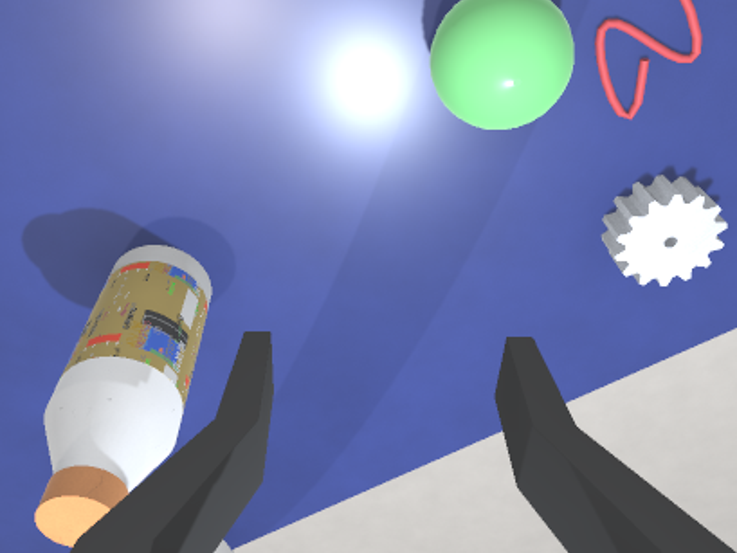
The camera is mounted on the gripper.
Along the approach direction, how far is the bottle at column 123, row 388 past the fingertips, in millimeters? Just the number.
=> 95
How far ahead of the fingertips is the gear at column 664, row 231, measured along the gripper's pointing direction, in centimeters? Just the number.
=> 18.4
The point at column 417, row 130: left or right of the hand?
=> right
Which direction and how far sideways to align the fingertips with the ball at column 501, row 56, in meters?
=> 0.049 to the right
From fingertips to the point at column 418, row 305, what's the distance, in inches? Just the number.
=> 9.8
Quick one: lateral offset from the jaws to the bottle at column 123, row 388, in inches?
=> 3.7 to the left
